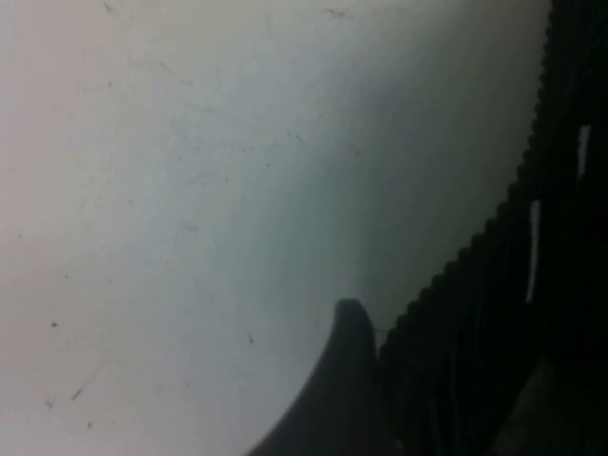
Along the camera's viewing axis, the surface at (19, 144) is 202 mm out.
The z-distance from the camera to the surface at (334, 23) is 193 mm.
The surface at (526, 69) sits 193 mm from the camera.
As far as I can tell, the surface at (453, 240) is 204 mm from the camera.
